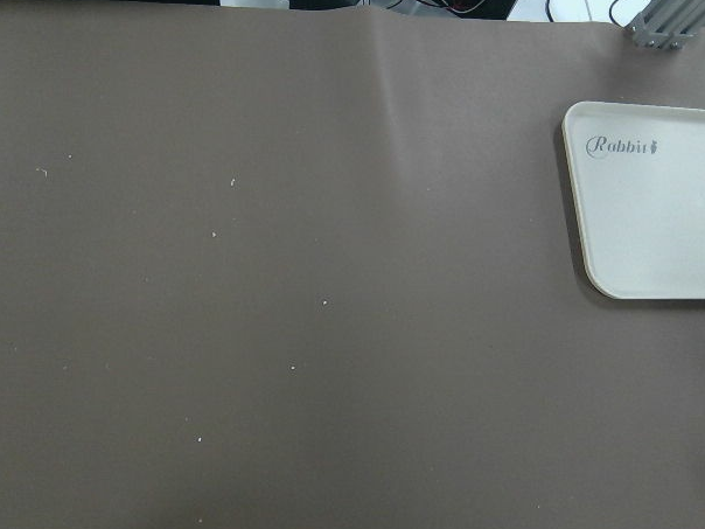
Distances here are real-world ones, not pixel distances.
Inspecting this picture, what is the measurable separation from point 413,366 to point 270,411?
0.13m

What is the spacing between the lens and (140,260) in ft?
1.56

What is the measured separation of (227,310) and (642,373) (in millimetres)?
396

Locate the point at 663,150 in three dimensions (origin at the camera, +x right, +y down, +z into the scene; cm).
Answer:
(34.5, -12.7, 60.1)

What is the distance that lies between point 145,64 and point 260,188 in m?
0.17

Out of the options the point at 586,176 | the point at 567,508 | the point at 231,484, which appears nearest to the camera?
the point at 231,484

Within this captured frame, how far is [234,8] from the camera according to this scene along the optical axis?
57.1 centimetres

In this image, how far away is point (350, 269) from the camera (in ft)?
1.66

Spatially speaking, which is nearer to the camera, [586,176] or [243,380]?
[243,380]

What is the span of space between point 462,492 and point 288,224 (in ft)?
0.92

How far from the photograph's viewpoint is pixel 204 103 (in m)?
0.53

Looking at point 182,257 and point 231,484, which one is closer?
point 231,484

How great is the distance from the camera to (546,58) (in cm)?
61.6

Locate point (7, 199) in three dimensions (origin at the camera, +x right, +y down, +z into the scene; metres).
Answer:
(-0.302, -0.057, 0.475)

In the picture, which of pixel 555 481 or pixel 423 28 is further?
pixel 423 28

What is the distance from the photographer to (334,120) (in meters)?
0.55

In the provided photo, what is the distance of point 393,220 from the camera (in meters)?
0.53

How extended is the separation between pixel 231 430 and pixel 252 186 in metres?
0.22

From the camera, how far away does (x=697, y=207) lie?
1.919 ft

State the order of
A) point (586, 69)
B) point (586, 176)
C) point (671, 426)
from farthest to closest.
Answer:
point (586, 69)
point (586, 176)
point (671, 426)

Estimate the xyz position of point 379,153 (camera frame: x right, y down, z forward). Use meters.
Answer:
(0.028, -0.111, 0.546)

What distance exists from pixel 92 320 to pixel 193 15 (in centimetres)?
32.5

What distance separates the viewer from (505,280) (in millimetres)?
526
